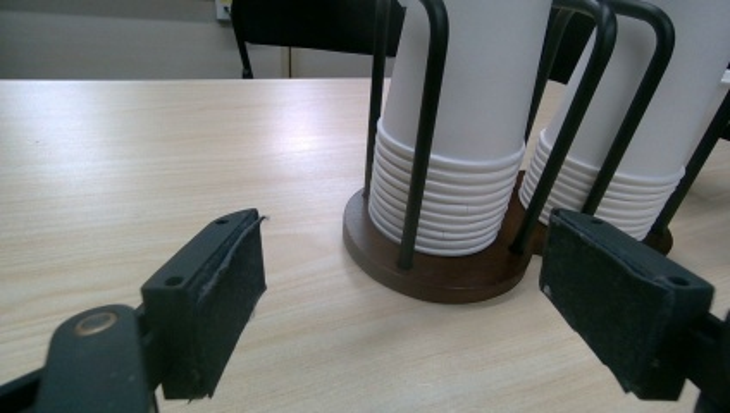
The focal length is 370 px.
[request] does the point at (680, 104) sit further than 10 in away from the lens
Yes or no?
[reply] no
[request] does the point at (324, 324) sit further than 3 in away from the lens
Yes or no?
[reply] yes
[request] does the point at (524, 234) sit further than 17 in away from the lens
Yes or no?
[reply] no
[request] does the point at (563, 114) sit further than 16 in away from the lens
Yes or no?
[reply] no
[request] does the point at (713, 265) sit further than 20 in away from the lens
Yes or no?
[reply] no
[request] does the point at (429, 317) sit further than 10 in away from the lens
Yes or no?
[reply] no
